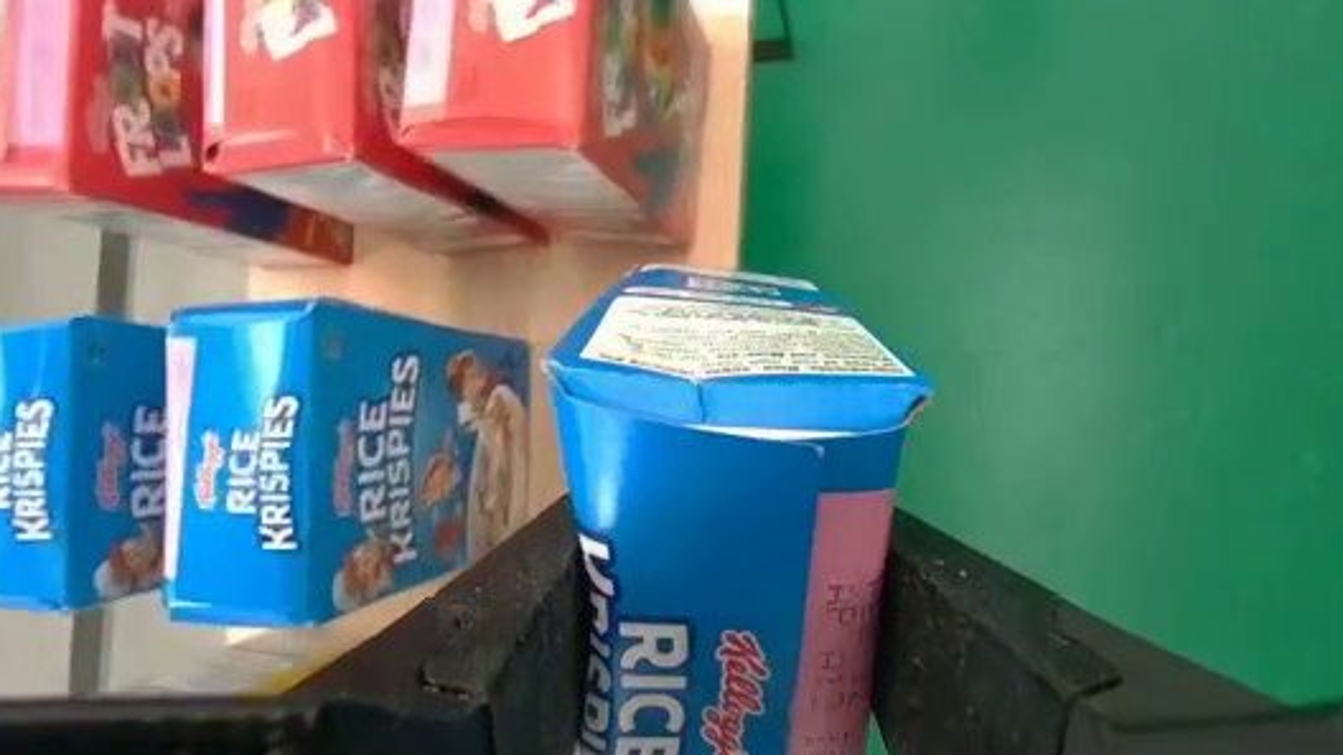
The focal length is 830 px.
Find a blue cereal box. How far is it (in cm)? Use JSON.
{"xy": [47, 524], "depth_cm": 19.6}
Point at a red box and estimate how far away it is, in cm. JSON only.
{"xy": [75, 57], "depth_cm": 20.4}
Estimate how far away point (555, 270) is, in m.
0.296
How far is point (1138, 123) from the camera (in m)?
0.382
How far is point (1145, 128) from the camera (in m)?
0.381
